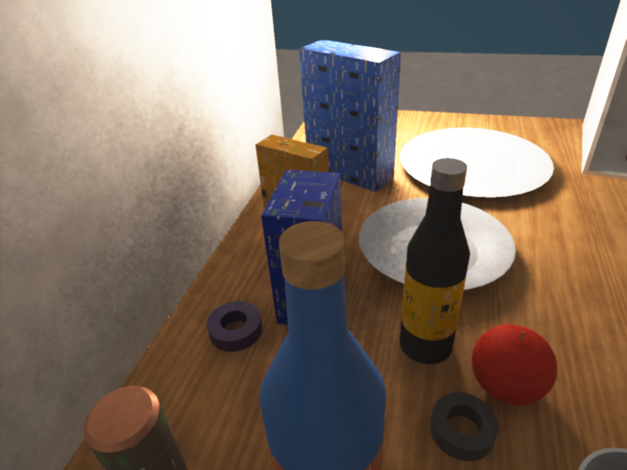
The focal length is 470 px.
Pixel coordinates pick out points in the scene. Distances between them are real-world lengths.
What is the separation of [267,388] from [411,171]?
2.066 ft

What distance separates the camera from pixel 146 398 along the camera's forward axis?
1.137ft

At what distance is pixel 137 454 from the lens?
32.9cm

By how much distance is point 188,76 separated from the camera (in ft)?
2.46

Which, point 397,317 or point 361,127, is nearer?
point 397,317

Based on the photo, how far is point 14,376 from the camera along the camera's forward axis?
0.49m

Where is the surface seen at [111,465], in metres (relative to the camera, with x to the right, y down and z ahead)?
(-0.142, 0.162, 0.329)

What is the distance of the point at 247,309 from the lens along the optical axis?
22.67 inches

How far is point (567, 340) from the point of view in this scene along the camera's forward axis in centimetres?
53.5

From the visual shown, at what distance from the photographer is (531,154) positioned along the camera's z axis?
2.831 feet

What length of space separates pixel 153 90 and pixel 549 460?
647 millimetres

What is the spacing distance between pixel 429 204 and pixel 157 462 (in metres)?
0.30

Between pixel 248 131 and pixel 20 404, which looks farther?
pixel 248 131

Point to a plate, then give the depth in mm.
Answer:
(484, 158), 879 mm

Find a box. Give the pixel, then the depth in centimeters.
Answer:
[352,109], 75.4 centimeters

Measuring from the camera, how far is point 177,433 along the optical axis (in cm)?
46.8

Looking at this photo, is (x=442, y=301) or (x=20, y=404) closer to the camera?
(x=442, y=301)

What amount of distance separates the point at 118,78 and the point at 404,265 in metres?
0.45

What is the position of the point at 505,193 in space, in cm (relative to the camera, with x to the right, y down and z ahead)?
(31.0, -6.6, 75.6)
